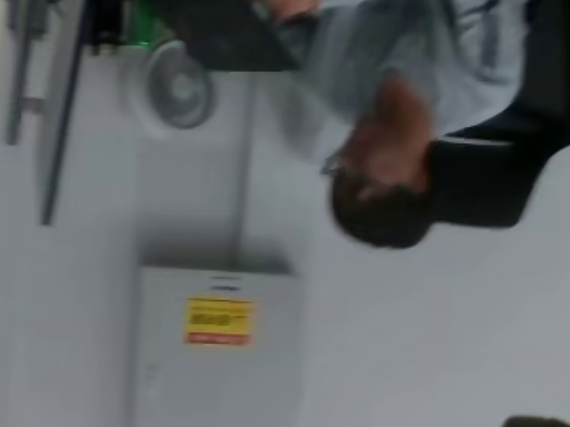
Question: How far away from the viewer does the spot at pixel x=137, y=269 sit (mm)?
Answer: Depth: 3158 mm.

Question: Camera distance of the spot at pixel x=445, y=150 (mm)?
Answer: 2261 mm.

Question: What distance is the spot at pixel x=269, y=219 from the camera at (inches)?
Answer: That's 125.9 in.

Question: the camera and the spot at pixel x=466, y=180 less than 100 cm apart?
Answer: no

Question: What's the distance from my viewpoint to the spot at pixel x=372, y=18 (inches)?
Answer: About 79.4 in from the camera.

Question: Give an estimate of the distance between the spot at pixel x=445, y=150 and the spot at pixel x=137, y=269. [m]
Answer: It's about 1.266 m.

